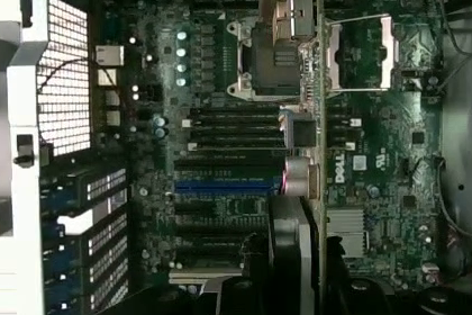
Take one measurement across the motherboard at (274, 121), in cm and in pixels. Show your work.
True size: about 30.4 cm
Endpoints: (106, 124), (439, 119)
Apparent size = sqrt((439 - 106)^2 + (124 - 119)^2) = 333 px
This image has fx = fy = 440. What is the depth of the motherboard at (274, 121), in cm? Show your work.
Distance from the camera = focal length * true size / apparent size = 440 * 30.4 / 333 = 40.2 cm
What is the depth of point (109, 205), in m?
0.364
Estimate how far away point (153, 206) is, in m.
0.415
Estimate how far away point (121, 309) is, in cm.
9.4
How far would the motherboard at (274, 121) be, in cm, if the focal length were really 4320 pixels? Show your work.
Distance from the camera = focal length * true size / apparent size = 4320 * 30.4 / 333 = 394.4 cm
